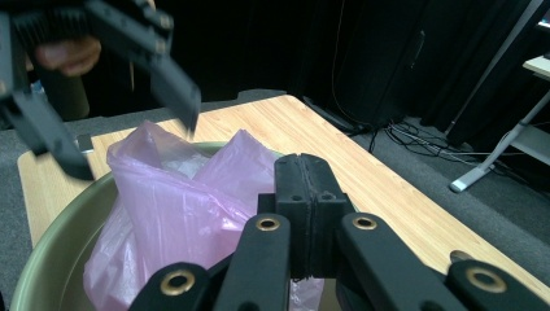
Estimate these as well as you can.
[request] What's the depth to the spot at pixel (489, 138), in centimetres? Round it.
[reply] Its depth is about 187 centimetres.
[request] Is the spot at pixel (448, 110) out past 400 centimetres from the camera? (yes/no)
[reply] No.
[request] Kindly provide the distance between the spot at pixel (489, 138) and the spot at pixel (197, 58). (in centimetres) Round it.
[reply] Roughly 191 centimetres in a straight line.
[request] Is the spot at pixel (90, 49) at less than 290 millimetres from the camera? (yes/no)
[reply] Yes.
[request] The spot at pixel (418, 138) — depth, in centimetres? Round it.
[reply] The depth is 199 centimetres.
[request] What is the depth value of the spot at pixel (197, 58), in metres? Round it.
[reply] Approximately 1.43 metres.
